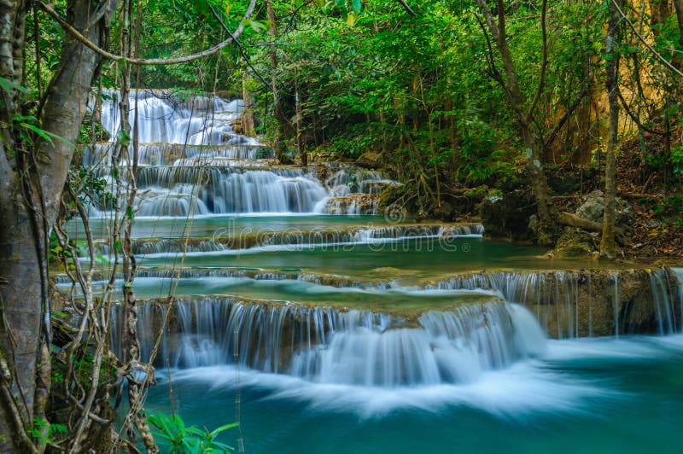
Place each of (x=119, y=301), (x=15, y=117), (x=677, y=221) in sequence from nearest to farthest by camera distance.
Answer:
(x=15, y=117) → (x=119, y=301) → (x=677, y=221)

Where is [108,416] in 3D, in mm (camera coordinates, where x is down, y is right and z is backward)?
(804, -984, -2145)

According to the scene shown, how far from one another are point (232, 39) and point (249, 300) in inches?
153

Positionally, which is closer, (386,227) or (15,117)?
(15,117)

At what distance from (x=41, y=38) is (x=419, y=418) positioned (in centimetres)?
418

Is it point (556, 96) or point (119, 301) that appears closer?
point (119, 301)

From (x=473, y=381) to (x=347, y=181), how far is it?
11037 millimetres

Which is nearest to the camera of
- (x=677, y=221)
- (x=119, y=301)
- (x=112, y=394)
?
(x=112, y=394)

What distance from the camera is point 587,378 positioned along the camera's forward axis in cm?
540

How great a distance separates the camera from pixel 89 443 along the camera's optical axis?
2.03 metres

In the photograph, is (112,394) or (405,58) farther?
(405,58)

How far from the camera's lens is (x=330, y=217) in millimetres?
14102

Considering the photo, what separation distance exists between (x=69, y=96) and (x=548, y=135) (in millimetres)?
12879

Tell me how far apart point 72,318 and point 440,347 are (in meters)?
3.61

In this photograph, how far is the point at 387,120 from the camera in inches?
611

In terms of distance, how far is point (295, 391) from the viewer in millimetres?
4957

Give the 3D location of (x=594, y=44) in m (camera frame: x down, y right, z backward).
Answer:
(-3.20, 4.44, -8.90)

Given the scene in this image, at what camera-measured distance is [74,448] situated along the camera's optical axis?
6.26 ft

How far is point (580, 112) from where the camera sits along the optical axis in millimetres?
12586

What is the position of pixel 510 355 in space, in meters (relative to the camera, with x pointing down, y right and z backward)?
(1.47, 1.93, -5.78)

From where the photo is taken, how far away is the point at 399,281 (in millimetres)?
6410

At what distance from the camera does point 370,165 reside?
17.9 m

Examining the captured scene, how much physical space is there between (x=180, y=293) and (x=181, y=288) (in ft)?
0.95
